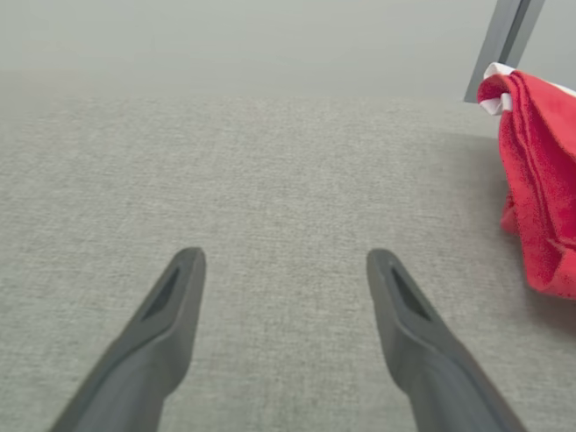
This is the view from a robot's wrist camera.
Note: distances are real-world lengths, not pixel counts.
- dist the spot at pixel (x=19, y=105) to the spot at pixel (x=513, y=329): 32.6cm
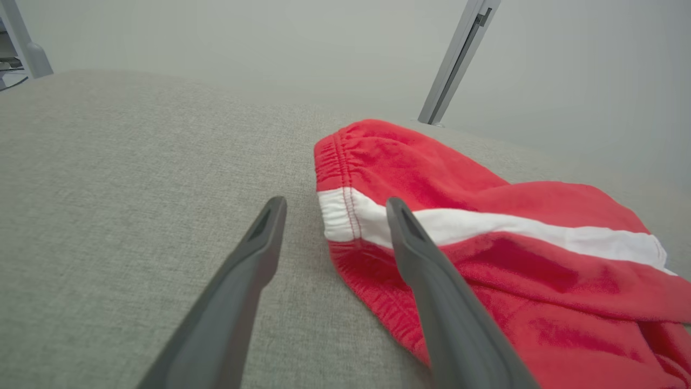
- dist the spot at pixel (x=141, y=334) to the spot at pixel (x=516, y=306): 18.2cm
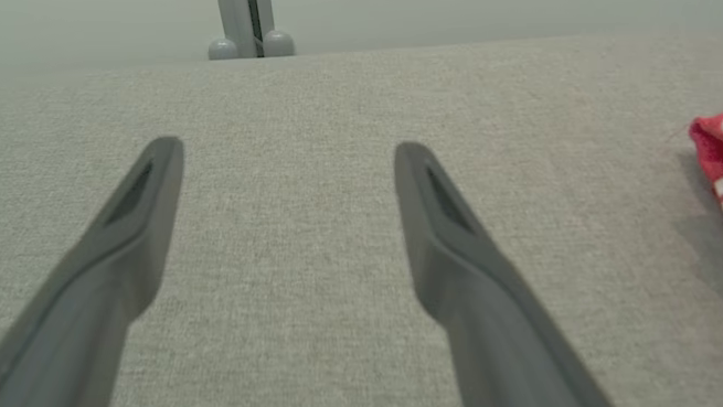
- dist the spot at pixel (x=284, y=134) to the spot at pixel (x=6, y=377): 23.5cm
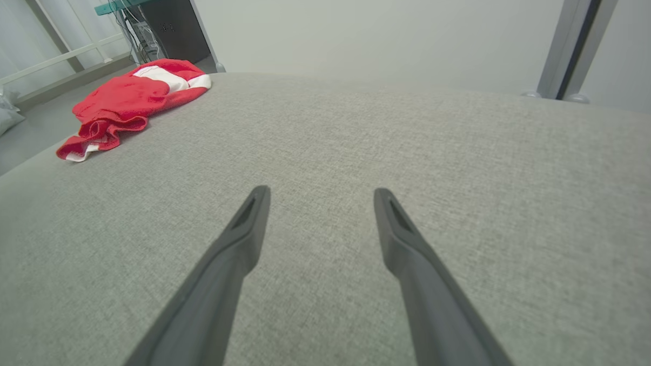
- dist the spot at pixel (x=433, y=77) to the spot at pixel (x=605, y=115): 37.9cm
